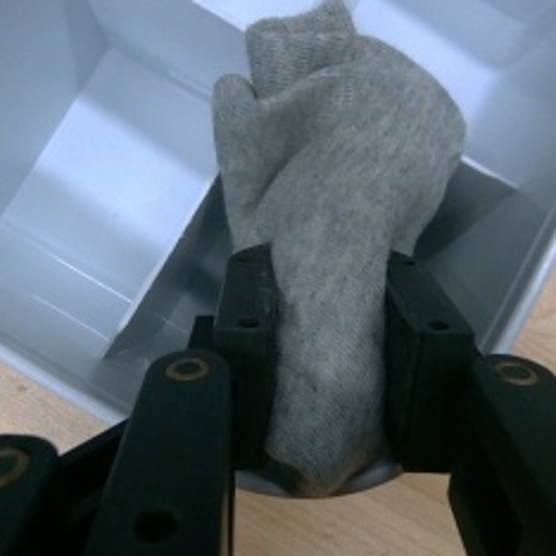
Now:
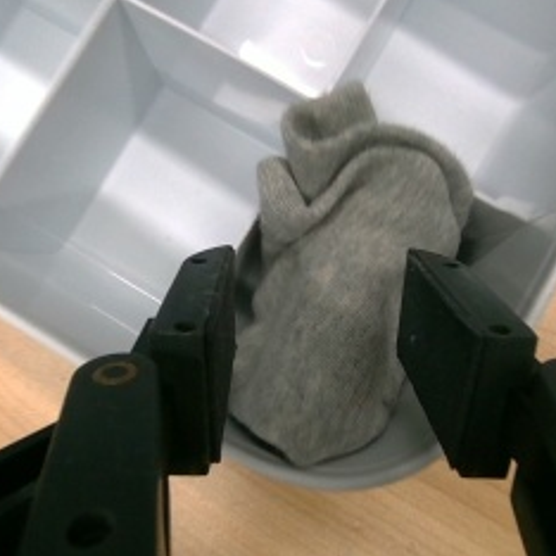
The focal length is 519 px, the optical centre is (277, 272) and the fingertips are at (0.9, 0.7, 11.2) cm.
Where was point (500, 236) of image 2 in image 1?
[486, 206]
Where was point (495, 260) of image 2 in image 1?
[480, 233]
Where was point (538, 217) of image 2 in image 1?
[528, 184]
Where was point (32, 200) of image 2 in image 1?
out of view
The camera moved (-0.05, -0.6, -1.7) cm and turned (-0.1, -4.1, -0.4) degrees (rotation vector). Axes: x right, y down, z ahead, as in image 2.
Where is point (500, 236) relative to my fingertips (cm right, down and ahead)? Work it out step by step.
Same point in image 1: (486, 206)
Lens distortion: small
Without the rotation = (486, 206) rotated by (0.1, 4.1, 0.4) degrees = (531, 205)
Parallax in x = 531 - 500 = 31 px
Pixels from centre = 531 - 277 = 254 px
Depth = (focal length * move right - pixels from centre * move ahead) / parallax = (519 * (-0.05) - 254 * (-1.7)) / 31 = (-25.95 - (-431.8)) / 31 = 405.85 / 31 = 13.1 cm
Right of the camera = (x - centre x) * depth / focal length = (500 - 277) * 13.1 / 519 = 5.6 cm
Down from the camera = (y - centre y) * depth / focal length = (236 - 272) * 13.1 / 519 = -0.9 cm
Offset = (right, down, depth) - fingertips = (5.6, -0.9, 13.1) - (0.9, 0.7, 11.2) = (4.7, -1.6, 1.9) cm
Between the fingers? no
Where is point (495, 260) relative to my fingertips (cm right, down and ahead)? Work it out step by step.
Same point in image 1: (480, 233)
Lens distortion: small
Without the rotation = (480, 233) rotated by (0.1, 4.1, 0.4) degrees = (524, 232)
Parallax in x = 524 - 495 = 29 px
Pixels from centre = 524 - 277 = 247 px
Depth = (focal length * move right - pixels from centre * move ahead) / parallax = (519 * (-0.05) - 247 * (-1.7)) / 29 = (-25.95 - (-419.9)) / 29 = 393.95 / 29 = 13.6 cm
Right of the camera = (x - centre x) * depth / focal length = (495 - 277) * 13.6 / 519 = 5.7 cm
Down from the camera = (y - centre y) * depth / focal length = (260 - 272) * 13.6 / 519 = -0.3 cm
Offset = (right, down, depth) - fingertips = (5.7, -0.3, 13.6) - (0.9, 0.7, 11.2) = (4.8, -1.0, 2.4) cm
Between the fingers? no
